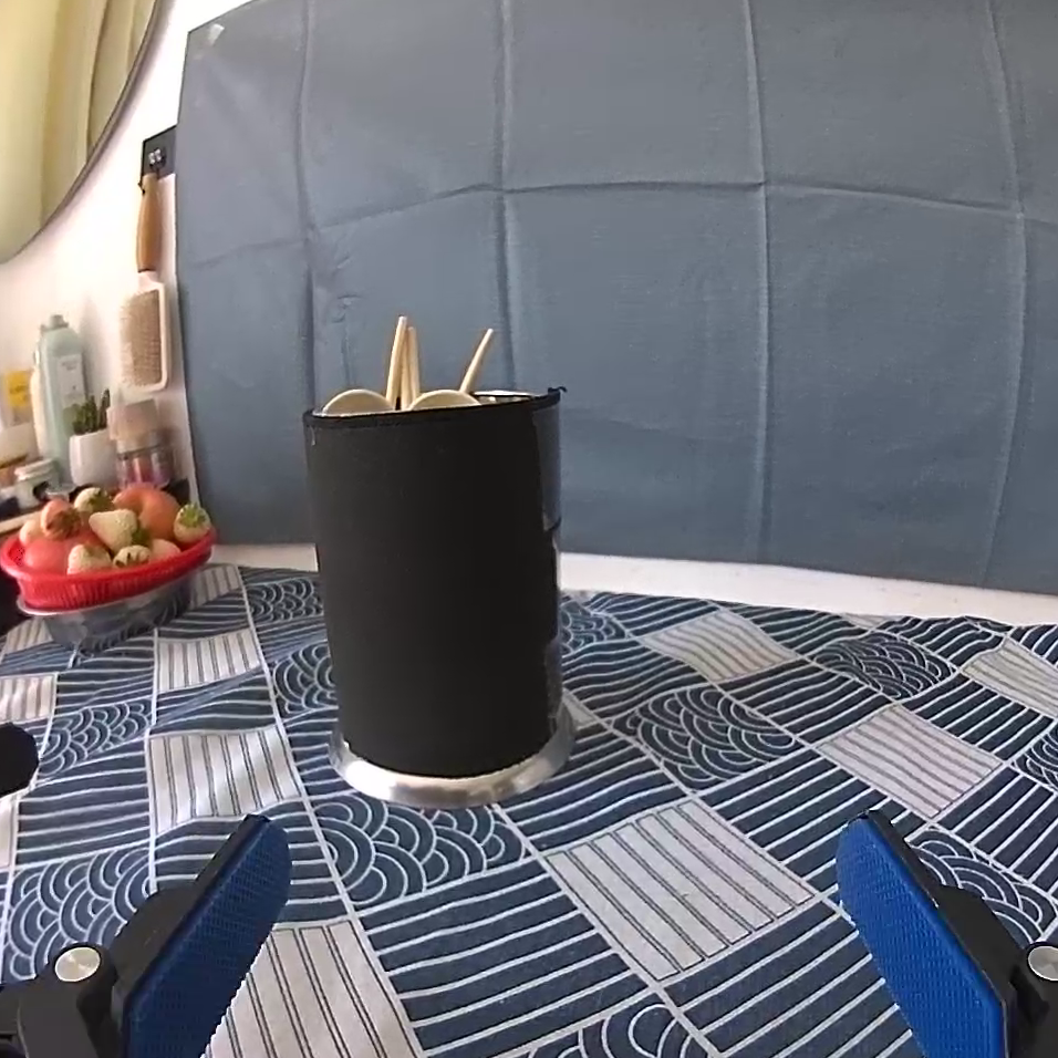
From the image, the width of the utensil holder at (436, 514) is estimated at 3.7 inches.
